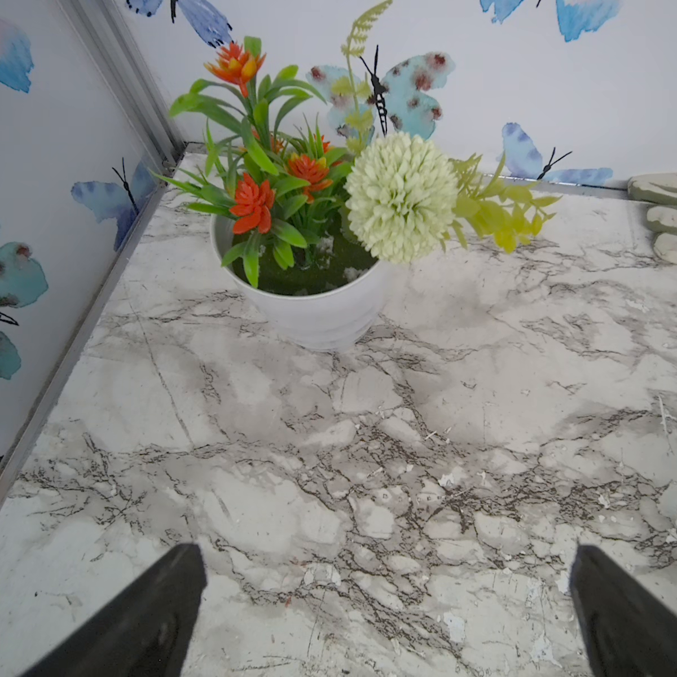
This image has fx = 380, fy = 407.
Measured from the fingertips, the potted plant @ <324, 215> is 18.6cm away.
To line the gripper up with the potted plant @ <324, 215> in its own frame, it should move 3.4cm left and 5.0cm up.
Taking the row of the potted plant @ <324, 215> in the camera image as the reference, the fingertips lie below it.
